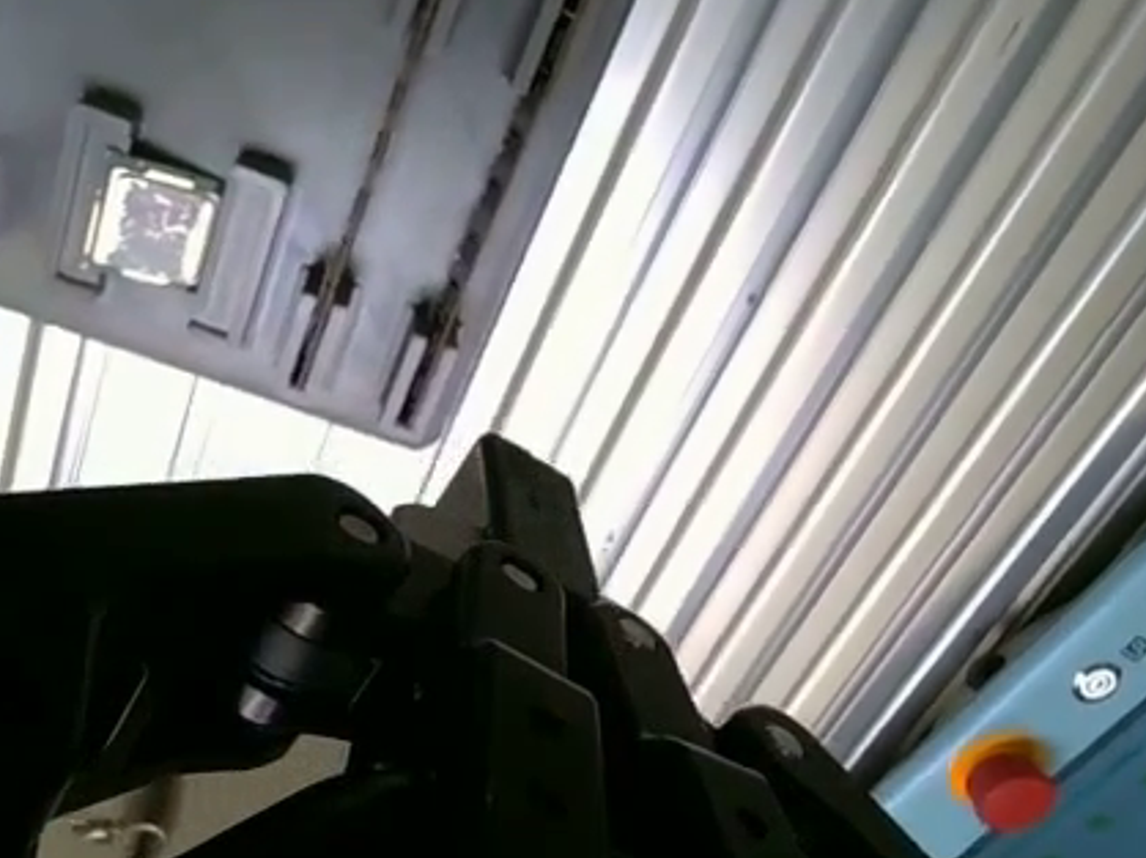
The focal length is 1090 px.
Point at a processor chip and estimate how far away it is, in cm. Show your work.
Position in the image: (157, 212)
Edge pixels: (97, 209), (210, 241)
Size in the image = √((210 − 97)² + (241 − 209)²) = 117 px
True size ≈ 3.4 cm
Depth = focal length × true size / size in the image = 1090 × 3.4 / 117 = 31.7 cm
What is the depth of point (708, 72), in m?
0.317
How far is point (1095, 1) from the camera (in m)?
0.307
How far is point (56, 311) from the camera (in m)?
0.348
